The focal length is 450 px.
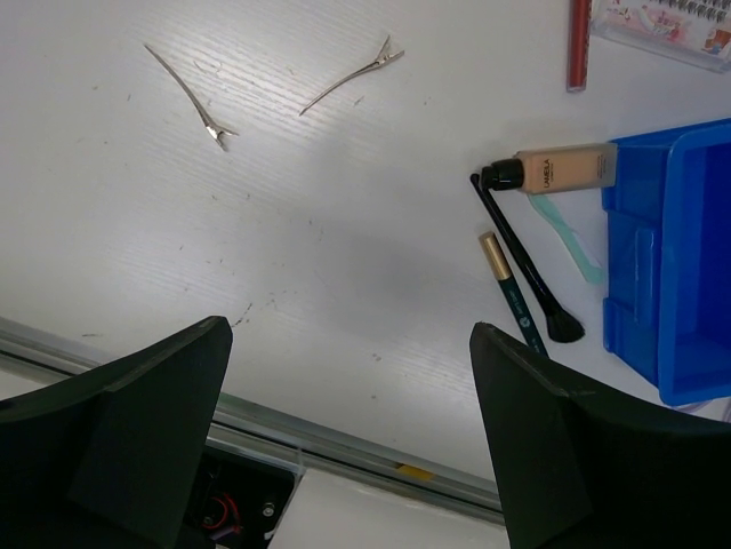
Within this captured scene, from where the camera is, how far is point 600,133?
13.83 inches

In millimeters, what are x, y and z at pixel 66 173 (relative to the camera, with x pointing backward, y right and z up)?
(-333, -224, 79)

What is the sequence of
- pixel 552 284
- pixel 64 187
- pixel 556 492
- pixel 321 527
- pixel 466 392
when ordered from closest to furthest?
pixel 556 492
pixel 64 187
pixel 552 284
pixel 466 392
pixel 321 527

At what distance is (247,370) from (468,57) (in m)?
0.308

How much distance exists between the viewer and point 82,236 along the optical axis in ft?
1.141

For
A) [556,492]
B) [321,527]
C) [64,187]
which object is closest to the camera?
[556,492]

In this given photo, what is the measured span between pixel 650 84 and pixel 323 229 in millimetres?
277

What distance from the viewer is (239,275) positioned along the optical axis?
0.366 m

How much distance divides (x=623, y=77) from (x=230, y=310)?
361 millimetres

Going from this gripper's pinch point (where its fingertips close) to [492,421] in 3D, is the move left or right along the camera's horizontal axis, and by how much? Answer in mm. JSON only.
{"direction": "right", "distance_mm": 42}

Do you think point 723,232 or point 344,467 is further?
point 344,467

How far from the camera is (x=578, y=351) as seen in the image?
0.408 metres

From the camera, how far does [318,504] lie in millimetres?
431

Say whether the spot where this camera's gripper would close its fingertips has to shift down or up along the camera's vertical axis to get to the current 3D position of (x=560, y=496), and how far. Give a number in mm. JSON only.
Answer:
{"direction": "down", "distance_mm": 23}

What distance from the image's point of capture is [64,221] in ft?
1.127

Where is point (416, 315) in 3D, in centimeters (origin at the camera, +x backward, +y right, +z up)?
(-38.6, 4.4, -3.1)

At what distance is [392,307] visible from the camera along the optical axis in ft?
1.256

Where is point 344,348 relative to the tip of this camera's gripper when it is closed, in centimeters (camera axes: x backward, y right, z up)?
(-24.2, -1.2, -4.4)

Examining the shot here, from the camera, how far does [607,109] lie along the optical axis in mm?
346

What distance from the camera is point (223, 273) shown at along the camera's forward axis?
364 mm

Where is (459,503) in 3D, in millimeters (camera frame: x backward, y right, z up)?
(-451, 95, -228)

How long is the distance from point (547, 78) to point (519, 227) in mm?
114

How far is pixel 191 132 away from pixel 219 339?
24.2 cm

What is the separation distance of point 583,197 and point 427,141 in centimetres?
13.8

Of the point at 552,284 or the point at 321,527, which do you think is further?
the point at 321,527

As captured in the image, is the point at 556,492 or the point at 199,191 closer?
the point at 556,492

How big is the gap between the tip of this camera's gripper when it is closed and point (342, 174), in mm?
221
